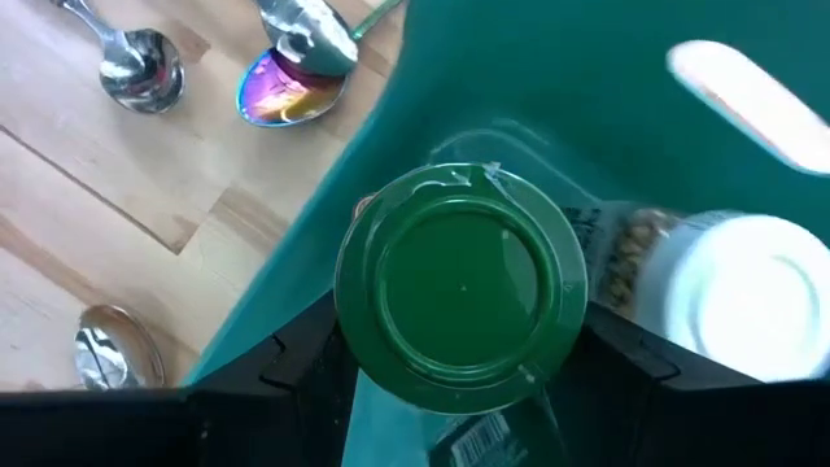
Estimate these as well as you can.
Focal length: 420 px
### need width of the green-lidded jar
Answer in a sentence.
I'd estimate 4.6 cm.

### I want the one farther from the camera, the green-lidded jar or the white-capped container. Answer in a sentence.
That would be the white-capped container.

